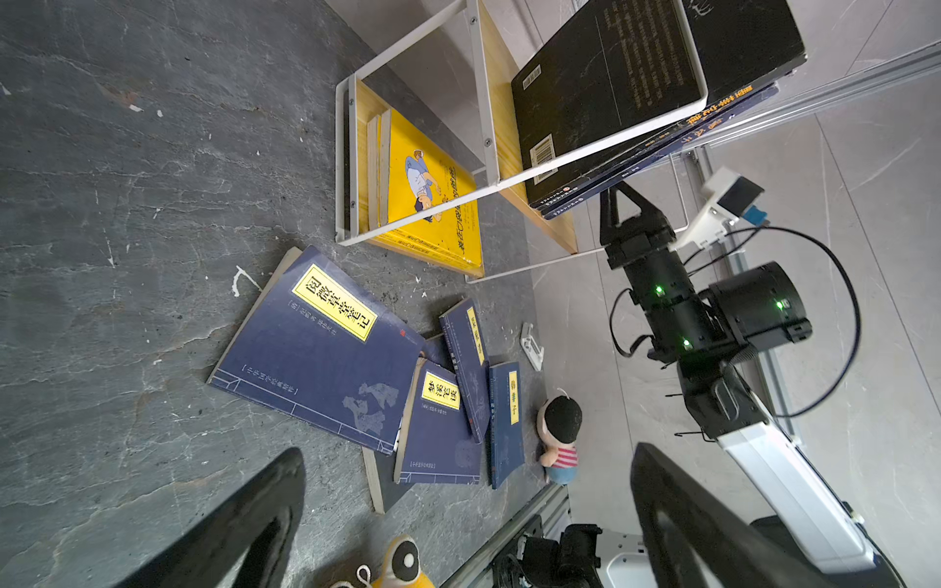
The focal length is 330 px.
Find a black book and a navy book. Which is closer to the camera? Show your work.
Black book: pixel (746, 35), depth ≈ 21.5 cm
Navy book: pixel (321, 354), depth ≈ 31.7 cm
Compare the depths: 21.5 < 31.7
Answer: black book
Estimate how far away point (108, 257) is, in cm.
21.9
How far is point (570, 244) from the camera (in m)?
0.492
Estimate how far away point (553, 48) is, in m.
0.328
